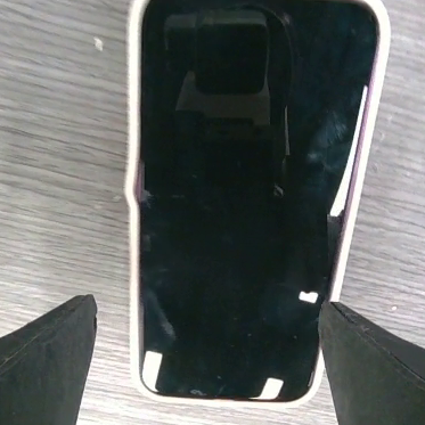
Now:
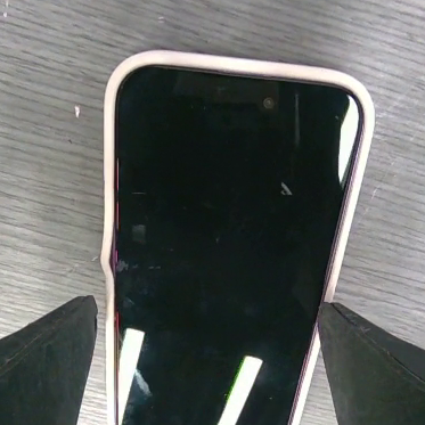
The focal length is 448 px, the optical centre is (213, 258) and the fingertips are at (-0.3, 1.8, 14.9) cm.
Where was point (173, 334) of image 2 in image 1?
[197, 268]
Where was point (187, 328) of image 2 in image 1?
[210, 266]
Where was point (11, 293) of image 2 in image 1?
[32, 240]
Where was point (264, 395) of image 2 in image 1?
[289, 335]
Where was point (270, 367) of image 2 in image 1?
[294, 303]
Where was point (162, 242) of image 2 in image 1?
[185, 173]
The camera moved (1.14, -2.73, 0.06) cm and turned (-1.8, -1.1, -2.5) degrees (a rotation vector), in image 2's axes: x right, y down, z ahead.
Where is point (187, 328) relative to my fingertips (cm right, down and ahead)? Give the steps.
Match in image 1: (210, 266)
Lens distortion: small
Corrected for the turn = (210, 266) rotated by (1.8, 1.1, 2.5) degrees = (219, 252)
Shift in y = 252 - 328 = -76 px
Pixels from centre = 252 - 258 = -6 px
Depth = (focal length * move down - pixels from centre * move ahead) / shift = (448 * (-2.73) - (-6) * 0.06) / (-76) = (-1223.04 - (-0.36)) / (-76) = -1222.68 / (-76) = 16.1 cm
Right of the camera = (x - centre x) * depth / focal length = (187 - 213) * 16.1 / 448 = -0.9 cm
Down from the camera = (y - centre y) * depth / focal length = (328 - 258) * 16.1 / 448 = 2.5 cm
From the fingertips = (right, down, depth) - fingertips = (-0.9, 2.5, 16.1) - (-0.3, 1.8, 14.9) = (-0.6, 0.7, 1.2) cm
Between the fingers? maybe
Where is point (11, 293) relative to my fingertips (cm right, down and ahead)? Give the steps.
Match in image 1: (32, 240)
Lens distortion: small
Corrected for the turn = (32, 240) rotated by (1.8, 1.1, 2.5) degrees = (43, 218)
Shift in y = 218 - 293 = -75 px
Pixels from centre = 218 - 258 = -40 px
Depth = (focal length * move down - pixels from centre * move ahead) / shift = (448 * (-2.73) - (-40) * 0.06) / (-75) = (-1223.04 - (-2.4)) / (-75) = -1220.64 / (-75) = 16.3 cm
Right of the camera = (x - centre x) * depth / focal length = (11 - 213) * 16.3 / 448 = -7.3 cm
Down from the camera = (y - centre y) * depth / focal length = (293 - 258) * 16.3 / 448 = 1.3 cm
From the fingertips = (right, down, depth) - fingertips = (-7.3, 1.3, 16.3) - (-0.3, 1.8, 14.9) = (-7.0, -0.5, 1.4) cm
Between the fingers? no
